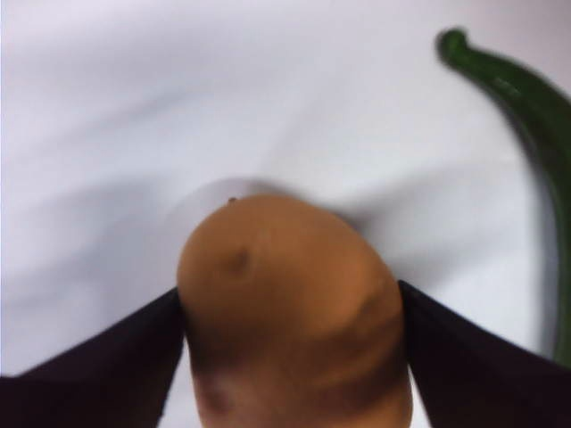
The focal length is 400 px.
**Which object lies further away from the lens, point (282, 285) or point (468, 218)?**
Point (468, 218)

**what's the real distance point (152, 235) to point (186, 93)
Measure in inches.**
2.3 in

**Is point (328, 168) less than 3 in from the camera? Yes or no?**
No

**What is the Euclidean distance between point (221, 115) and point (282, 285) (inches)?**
3.6 in

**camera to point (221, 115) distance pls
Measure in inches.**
6.4 in

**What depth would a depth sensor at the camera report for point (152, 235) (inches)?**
6.4 in

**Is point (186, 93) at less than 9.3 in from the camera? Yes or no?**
Yes

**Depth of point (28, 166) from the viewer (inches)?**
6.2 in

